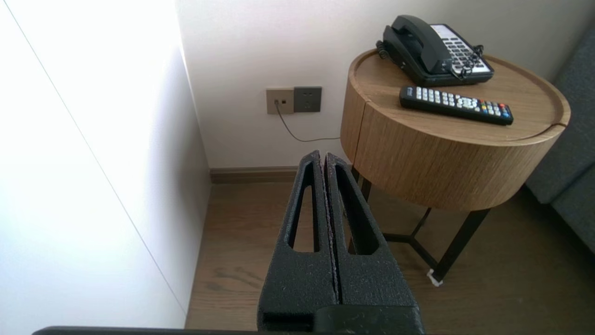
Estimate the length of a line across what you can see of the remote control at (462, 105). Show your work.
True size ≈ 17.7 cm
Edges: (399, 94), (511, 115)
Size in pixels = √((511 − 399)² + (115 − 94)²) = 114 px
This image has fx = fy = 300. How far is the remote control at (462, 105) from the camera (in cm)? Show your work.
Distance from the camera = focal length × true size ÷ size in pixels = 300 × 17.7 ÷ 114 = 46.6 cm
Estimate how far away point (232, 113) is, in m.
0.932
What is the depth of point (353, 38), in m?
0.809
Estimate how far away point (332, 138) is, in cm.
105.1
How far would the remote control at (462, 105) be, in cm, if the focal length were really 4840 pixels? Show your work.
Distance from the camera = focal length × true size ÷ size in pixels = 4840 × 17.7 ÷ 114 = 751.5 cm
